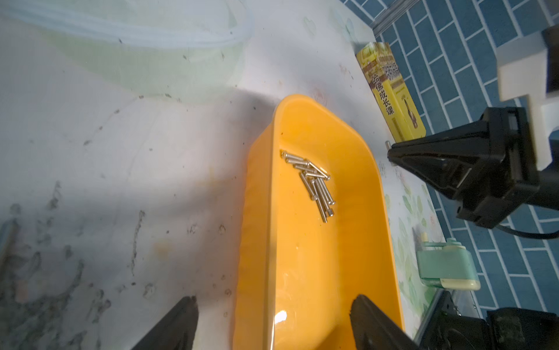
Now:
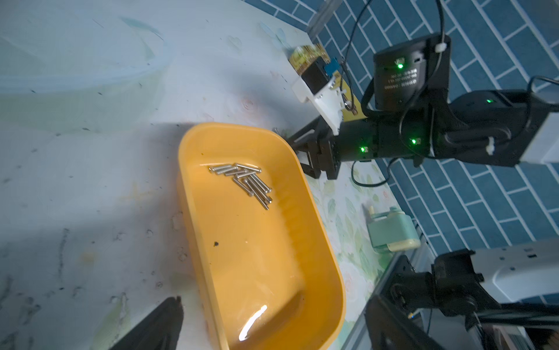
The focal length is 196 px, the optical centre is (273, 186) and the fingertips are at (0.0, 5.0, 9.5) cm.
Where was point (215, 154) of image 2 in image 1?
[291, 139]
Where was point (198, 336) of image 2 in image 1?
out of view
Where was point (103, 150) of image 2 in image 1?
[183, 124]
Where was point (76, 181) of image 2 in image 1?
[155, 156]
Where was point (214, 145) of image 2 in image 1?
[295, 127]
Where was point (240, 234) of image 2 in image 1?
[293, 236]
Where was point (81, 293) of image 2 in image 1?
[152, 292]
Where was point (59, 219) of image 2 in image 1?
[136, 198]
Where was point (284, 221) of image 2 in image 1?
[340, 243]
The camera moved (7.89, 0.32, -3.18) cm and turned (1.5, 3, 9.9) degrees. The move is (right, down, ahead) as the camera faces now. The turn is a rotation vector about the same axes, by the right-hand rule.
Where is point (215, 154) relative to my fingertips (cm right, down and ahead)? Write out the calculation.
Match in image 1: (291, 139)
Lens distortion: small
Without the rotation = (291, 139) rotated by (-1.5, -3, -9.9) degrees = (273, 143)
Disparity in x = 273 − 215 = 58 px
Pixels from centre = 273 − 273 = 0 px
Depth = (focal length × move right − pixels from centre × move ahead) / disparity = (196 × 7.89 − 0 × (-3.18)) / 58 = (1546.44 − 0) / 58 = 1546.44 / 58 = 26.7 cm
Right of the camera ≈ -7.9 cm
Down from the camera ≈ -4.2 cm
From the fingertips = (right, down, depth) − fingertips = (-7.9, -4.2, 26.7) − (0.0, 5.0, 9.5) = (-7.9, -9.2, 17.2) cm
Between the fingers? no
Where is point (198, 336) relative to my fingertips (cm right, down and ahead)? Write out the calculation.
Match in image 1: out of view, so can't triangulate
Depth ≈ 19.1 cm
Right of the camera ≈ -7.2 cm
Down from the camera ≈ 13.6 cm
From the fingertips = (right, down, depth) − fingertips = (-7.2, 13.6, 19.1) − (0.0, 5.0, 9.5) = (-7.2, 8.6, 9.6) cm
Between the fingers? no
